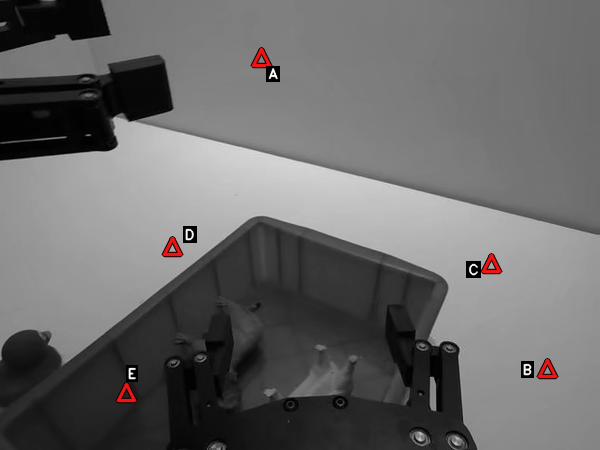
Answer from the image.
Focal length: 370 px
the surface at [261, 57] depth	568 millimetres.
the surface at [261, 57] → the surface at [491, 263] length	437 millimetres.
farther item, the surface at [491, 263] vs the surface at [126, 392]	The surface at [491, 263].
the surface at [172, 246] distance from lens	434 millimetres.
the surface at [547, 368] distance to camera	296 millimetres.
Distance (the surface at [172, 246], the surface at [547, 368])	387 millimetres.
